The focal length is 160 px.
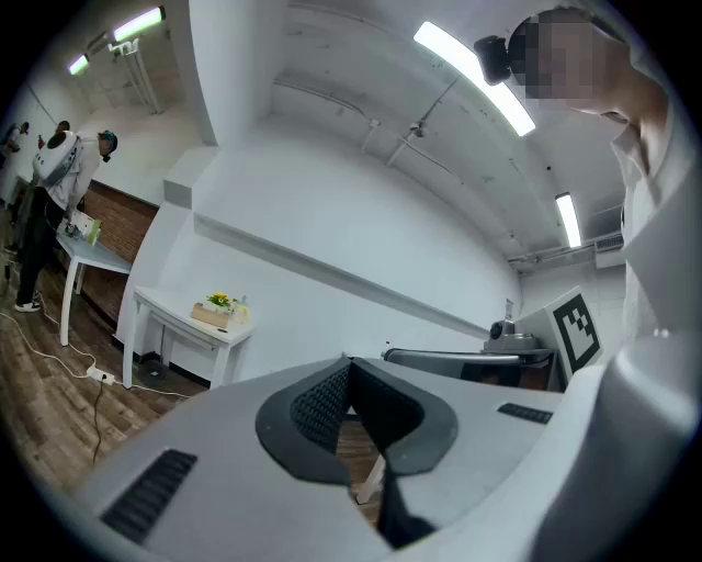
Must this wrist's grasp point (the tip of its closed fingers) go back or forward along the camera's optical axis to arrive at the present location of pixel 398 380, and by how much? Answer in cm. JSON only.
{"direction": "back", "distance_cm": 3.4}

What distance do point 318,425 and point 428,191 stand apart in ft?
8.83

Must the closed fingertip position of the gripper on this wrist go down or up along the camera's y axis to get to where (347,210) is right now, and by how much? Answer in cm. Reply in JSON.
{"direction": "up", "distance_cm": 75.4}

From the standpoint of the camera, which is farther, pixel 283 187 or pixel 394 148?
pixel 394 148

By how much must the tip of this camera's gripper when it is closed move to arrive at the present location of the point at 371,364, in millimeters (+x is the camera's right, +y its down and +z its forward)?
(5, 0, -14)

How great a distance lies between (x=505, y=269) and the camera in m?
2.67

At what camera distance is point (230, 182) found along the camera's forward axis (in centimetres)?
124.4

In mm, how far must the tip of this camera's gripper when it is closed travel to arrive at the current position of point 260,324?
1510

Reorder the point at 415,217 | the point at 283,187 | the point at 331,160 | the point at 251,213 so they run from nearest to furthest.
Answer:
1. the point at 251,213
2. the point at 283,187
3. the point at 331,160
4. the point at 415,217

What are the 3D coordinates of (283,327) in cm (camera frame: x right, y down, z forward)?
(-60.4, 43.7, 140.2)

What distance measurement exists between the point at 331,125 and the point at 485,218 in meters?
2.67

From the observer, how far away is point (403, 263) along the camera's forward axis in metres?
1.74

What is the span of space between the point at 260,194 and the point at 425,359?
1.73 m

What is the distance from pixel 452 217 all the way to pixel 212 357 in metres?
3.38

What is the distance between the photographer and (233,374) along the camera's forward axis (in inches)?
45.06

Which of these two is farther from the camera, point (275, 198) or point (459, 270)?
point (459, 270)

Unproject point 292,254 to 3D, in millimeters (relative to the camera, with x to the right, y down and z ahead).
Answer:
(-552, -239, 1511)

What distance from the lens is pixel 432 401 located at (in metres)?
0.05

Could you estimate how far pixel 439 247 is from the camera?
199.0cm

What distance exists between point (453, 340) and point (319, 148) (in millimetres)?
3025

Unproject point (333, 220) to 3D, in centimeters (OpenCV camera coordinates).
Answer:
(-16.0, -57.2, 154.1)

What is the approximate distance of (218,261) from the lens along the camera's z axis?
1278 millimetres

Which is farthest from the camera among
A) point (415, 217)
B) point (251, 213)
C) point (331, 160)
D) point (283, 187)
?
point (415, 217)

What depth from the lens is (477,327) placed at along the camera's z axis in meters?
2.13

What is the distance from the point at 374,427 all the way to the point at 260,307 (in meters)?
1.53

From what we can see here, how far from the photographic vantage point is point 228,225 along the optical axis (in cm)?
120.6

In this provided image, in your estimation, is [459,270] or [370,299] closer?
[370,299]
